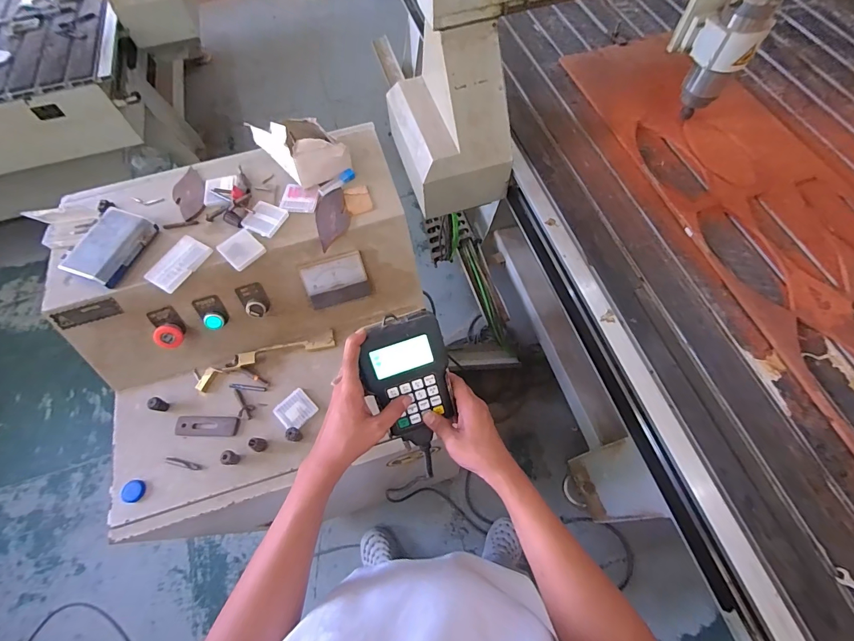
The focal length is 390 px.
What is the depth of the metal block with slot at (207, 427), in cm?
62.5
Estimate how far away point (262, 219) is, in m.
0.604
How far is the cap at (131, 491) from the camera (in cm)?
58.5
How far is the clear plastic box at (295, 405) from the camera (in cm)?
62.6
